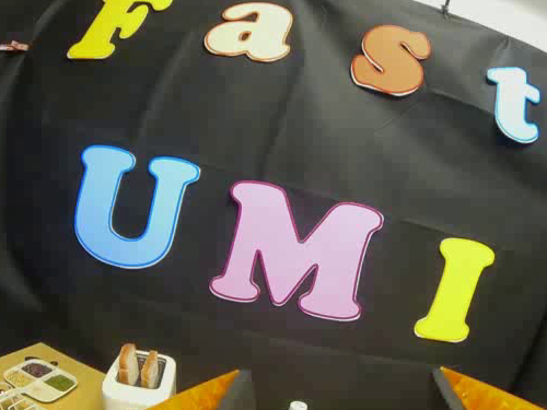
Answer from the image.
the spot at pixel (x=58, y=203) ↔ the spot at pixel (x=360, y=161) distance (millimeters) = 780
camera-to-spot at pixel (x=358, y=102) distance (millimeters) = 808
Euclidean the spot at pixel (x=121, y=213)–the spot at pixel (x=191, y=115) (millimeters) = 311
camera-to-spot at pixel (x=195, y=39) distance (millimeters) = 852
